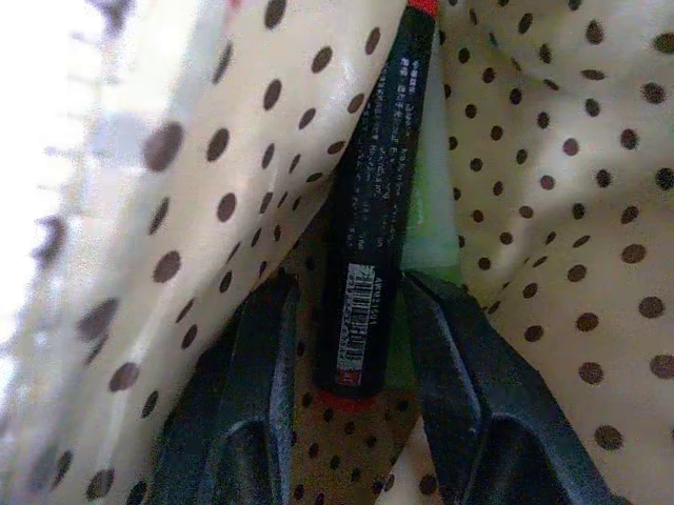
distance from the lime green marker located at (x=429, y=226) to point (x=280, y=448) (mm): 69
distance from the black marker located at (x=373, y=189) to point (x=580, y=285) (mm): 50
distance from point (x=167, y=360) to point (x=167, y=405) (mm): 10
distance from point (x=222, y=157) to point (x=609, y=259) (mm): 81
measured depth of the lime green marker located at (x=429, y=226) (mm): 110
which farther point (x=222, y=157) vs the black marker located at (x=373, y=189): black marker located at (x=373, y=189)
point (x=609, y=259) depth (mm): 88
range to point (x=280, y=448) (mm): 62
